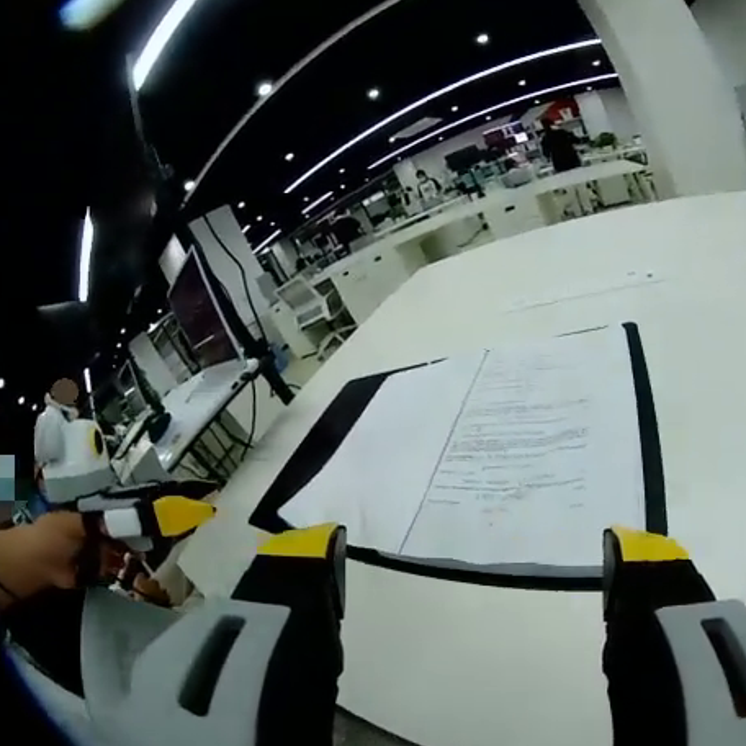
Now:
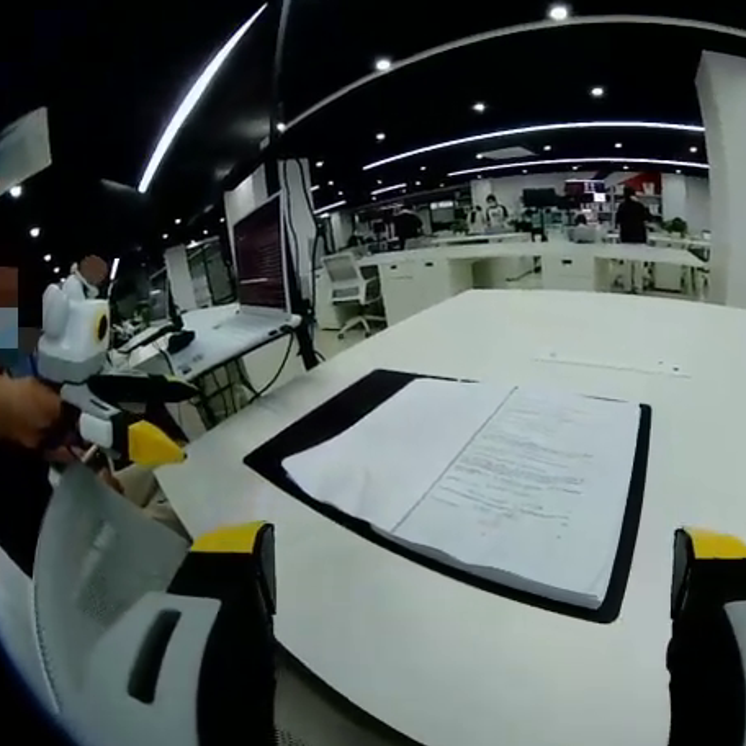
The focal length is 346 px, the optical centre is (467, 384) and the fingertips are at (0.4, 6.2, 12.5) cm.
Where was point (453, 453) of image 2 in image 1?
[441, 444]
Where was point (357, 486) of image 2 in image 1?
[355, 514]
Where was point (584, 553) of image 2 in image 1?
[608, 516]
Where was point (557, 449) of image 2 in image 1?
[548, 403]
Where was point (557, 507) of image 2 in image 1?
[565, 470]
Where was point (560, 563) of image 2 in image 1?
[584, 535]
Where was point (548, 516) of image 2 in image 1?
[558, 483]
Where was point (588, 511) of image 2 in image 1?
[600, 464]
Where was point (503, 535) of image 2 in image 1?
[513, 520]
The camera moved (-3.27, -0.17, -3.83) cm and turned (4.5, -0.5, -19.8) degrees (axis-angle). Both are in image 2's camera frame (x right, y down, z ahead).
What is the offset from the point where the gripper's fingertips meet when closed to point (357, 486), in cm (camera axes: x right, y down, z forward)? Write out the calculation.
In image 1: (355, 514)
Lens distortion: too large to triangulate
Estimated depth ≈ 34.4 cm
Right of the camera ≈ -11.7 cm
Down from the camera ≈ 10.9 cm
Offset = (right, down, depth) − fingertips = (-11.7, 10.9, 34.4) − (0.4, 6.2, 12.5) = (-12.1, 4.7, 21.9) cm
Between the fingers? no
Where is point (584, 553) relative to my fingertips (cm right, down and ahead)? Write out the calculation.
In image 1: (608, 516)
Lens distortion: too large to triangulate
Estimated depth ≈ 23.6 cm
Right of the camera ≈ 9.2 cm
Down from the camera ≈ 13.3 cm
Offset = (right, down, depth) − fingertips = (9.2, 13.3, 23.6) − (0.4, 6.2, 12.5) = (8.8, 7.1, 11.1) cm
Between the fingers? no
